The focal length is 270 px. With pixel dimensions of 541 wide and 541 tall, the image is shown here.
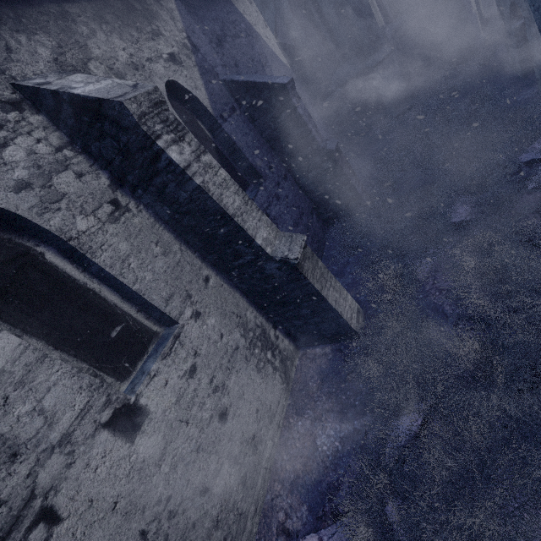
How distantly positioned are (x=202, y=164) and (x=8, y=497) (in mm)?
3886

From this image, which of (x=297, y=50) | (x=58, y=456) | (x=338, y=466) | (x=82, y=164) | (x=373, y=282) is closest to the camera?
(x=58, y=456)

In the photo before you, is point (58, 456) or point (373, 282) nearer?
point (58, 456)

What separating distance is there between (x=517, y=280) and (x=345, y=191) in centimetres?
474

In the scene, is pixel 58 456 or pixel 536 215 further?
pixel 536 215

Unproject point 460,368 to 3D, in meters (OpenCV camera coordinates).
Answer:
(2.40, 1.24, 3.41)

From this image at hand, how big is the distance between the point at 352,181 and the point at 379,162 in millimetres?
2438

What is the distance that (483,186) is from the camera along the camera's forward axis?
17.0 feet

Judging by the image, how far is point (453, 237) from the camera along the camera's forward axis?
4.87 metres

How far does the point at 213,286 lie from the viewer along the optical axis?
458 cm

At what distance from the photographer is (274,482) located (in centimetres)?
423

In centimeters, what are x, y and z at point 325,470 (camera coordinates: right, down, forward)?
(78, 287, 388)

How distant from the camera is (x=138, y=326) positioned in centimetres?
388

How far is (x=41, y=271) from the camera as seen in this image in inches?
127

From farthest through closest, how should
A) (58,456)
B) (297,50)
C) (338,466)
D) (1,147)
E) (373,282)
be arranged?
(297,50)
(373,282)
(338,466)
(1,147)
(58,456)

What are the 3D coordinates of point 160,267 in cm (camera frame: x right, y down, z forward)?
(-162, -4, 396)

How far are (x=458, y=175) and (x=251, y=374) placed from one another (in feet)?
20.1

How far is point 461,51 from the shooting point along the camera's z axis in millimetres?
10703

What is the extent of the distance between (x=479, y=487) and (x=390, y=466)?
0.83 meters

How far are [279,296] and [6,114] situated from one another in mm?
4240

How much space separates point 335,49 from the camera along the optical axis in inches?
452

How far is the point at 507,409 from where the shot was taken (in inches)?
109

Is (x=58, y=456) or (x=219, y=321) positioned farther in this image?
(x=219, y=321)
